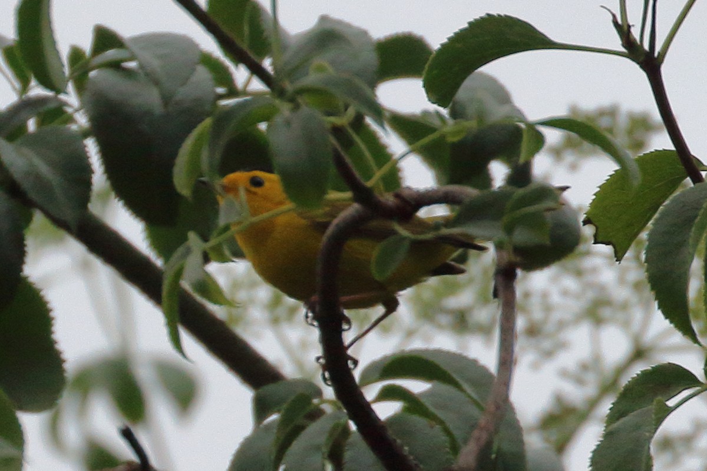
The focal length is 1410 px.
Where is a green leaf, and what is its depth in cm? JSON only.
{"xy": [146, 126], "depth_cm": 59.2}
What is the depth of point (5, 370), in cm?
64.0
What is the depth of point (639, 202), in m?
0.572
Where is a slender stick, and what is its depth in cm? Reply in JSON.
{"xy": [669, 118], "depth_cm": 51.6}
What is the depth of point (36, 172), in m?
0.588
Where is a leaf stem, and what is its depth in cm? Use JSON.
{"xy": [591, 49], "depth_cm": 53.7}
